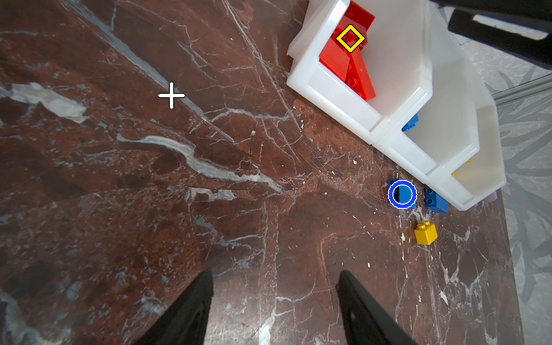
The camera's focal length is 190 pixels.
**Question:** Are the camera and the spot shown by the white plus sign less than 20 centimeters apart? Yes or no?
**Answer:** Yes

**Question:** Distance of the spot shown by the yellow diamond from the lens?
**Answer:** 22.3 centimeters

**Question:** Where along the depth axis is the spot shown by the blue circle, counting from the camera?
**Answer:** 25.6 centimeters

